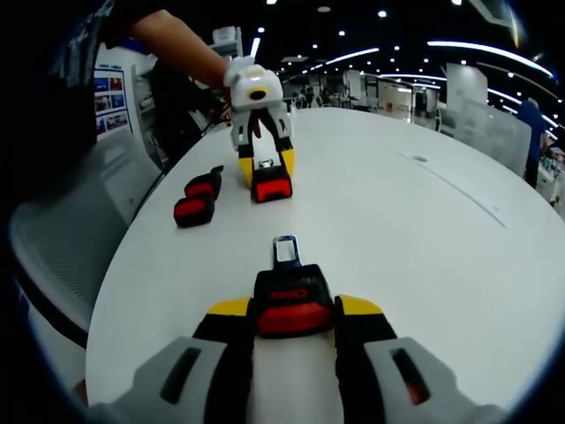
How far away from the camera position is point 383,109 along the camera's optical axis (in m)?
4.69

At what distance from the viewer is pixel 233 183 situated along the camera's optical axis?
0.31m

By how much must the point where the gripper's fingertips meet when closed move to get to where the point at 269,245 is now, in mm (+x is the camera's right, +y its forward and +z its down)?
(-23, 57, -34)

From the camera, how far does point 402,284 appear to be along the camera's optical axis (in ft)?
0.42

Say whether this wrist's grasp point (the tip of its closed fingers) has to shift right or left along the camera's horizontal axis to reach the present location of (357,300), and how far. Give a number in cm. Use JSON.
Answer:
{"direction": "right", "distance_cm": 3.4}

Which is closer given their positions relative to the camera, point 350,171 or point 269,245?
point 269,245

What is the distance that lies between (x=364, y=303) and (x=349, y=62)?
687.2 centimetres

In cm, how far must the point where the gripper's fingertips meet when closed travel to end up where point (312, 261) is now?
4.6

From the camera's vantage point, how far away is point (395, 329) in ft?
0.32

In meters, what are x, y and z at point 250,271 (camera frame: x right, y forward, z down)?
(-0.034, 0.157, 0.048)

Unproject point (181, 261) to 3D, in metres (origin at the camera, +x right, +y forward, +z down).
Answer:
(-0.114, 0.172, 0.047)

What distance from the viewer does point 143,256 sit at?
17.8 centimetres

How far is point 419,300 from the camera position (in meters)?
0.11

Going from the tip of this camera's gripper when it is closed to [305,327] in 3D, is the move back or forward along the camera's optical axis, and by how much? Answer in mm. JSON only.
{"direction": "back", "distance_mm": 29}

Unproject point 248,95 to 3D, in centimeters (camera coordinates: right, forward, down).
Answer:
(-5.6, 21.7, -16.9)

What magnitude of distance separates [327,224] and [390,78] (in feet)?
22.60

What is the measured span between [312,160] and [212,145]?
1.455 ft

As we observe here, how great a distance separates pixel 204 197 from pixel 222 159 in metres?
0.26

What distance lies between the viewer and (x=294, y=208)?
0.23 meters

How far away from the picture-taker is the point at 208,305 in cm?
13.0

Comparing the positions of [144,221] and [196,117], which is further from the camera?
[196,117]

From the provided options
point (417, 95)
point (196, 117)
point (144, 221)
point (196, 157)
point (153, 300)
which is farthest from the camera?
point (417, 95)

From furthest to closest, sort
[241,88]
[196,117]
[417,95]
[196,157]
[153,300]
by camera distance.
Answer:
[417,95] → [196,117] → [196,157] → [241,88] → [153,300]

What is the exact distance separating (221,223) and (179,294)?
103 mm

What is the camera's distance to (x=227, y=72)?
0.650 ft

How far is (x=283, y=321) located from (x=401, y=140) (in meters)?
0.60
